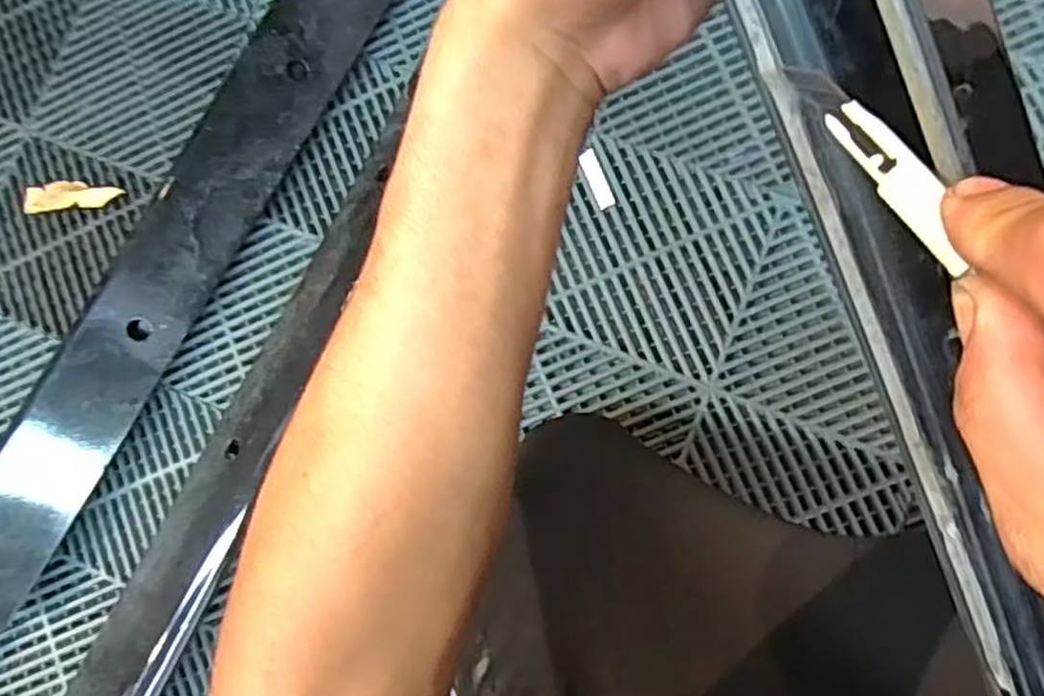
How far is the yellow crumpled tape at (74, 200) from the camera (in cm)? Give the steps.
Endpoints: (23, 201), (125, 191)
Real span ≈ 11.1 cm
Span in pixels = √((125 − 23)² + (201 − 191)²) = 102 px
Focal length ≈ 740 px
Distance = focal length × real span ÷ span in pixels = 740 × 11.1 ÷ 102 = 80.5 cm
